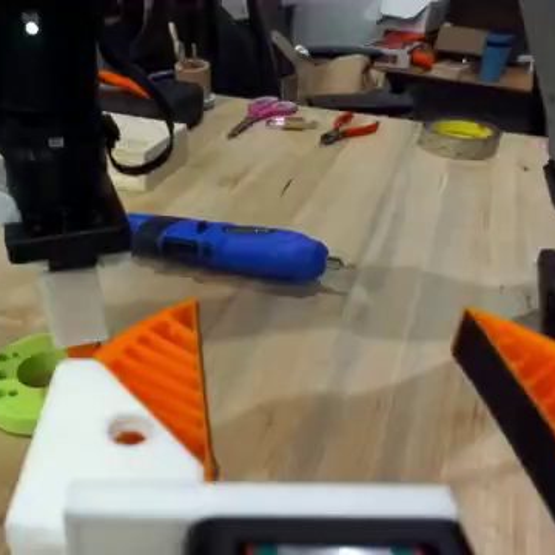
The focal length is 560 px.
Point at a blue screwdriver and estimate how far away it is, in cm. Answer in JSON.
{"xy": [267, 253], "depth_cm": 49.3}
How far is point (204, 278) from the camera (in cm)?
52.3
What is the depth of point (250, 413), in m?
0.38
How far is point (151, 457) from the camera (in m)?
0.13
